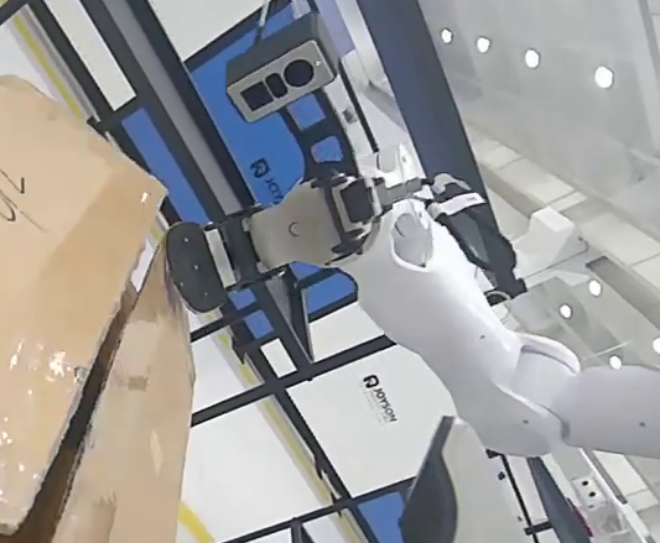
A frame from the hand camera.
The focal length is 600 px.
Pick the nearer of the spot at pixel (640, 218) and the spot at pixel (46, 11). spot at pixel (46, 11)
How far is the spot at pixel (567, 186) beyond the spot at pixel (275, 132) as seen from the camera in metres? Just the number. 3.19
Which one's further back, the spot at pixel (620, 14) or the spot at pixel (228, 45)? spot at pixel (620, 14)
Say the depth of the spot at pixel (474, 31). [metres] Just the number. 6.49
